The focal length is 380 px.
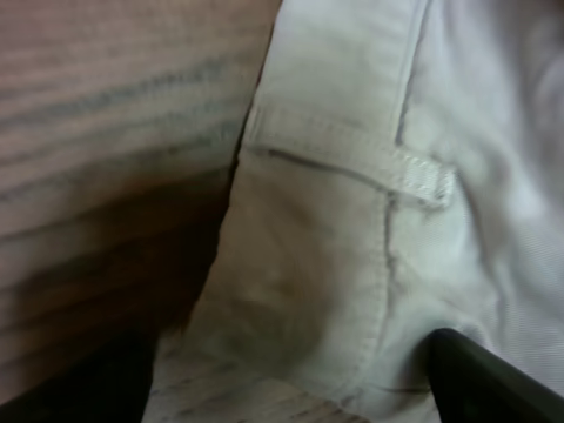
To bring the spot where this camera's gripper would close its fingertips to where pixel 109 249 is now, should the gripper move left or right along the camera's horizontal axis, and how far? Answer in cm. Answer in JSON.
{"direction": "left", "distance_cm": 4.6}

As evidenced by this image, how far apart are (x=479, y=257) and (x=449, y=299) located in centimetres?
1.2

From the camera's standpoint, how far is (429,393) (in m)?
0.09

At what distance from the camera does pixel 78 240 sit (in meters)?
0.10

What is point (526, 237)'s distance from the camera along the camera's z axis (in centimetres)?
8.1

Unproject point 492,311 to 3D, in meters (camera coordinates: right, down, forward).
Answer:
(0.050, 0.024, 0.088)

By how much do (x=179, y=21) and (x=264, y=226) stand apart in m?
0.06

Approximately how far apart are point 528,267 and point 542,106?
36mm

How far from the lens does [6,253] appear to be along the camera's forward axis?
92mm

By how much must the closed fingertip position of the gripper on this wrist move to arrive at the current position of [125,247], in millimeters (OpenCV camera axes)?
(-42, -25, 3)

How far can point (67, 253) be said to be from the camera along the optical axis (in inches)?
3.75

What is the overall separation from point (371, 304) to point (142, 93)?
0.08 m

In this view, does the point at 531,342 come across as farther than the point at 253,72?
No

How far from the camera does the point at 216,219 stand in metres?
0.10

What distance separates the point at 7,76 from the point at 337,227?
8.5cm

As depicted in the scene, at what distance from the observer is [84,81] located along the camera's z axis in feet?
0.31

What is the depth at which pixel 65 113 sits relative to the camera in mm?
93

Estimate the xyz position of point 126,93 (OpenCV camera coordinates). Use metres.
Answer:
(-0.039, -0.030, 0.096)

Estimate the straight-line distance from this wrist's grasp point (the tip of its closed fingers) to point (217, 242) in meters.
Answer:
0.03

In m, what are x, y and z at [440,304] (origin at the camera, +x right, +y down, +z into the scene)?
(0.038, 0.022, 0.091)

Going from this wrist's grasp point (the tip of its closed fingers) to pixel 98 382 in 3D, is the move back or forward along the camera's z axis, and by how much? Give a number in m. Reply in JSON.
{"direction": "back", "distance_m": 0.025}

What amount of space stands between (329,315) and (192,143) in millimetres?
56

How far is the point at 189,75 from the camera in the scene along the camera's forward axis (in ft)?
0.33
